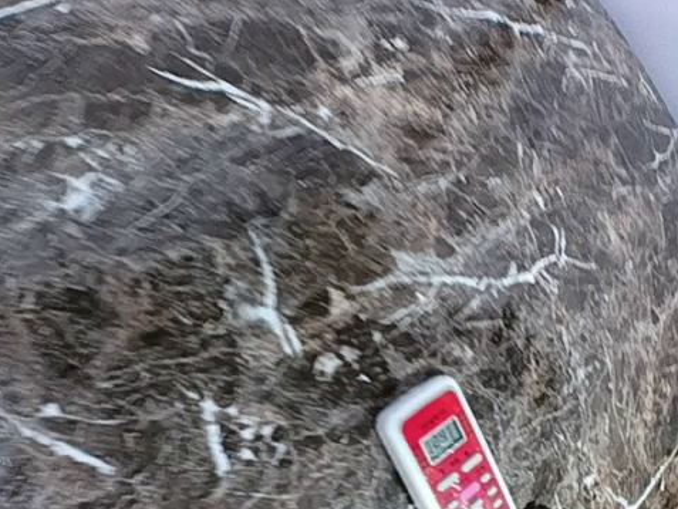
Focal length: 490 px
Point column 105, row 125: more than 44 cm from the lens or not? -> No
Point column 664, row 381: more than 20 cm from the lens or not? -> Yes
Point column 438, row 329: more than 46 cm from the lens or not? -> No
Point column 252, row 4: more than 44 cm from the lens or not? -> No
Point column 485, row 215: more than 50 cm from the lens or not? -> No
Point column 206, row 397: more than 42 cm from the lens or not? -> No
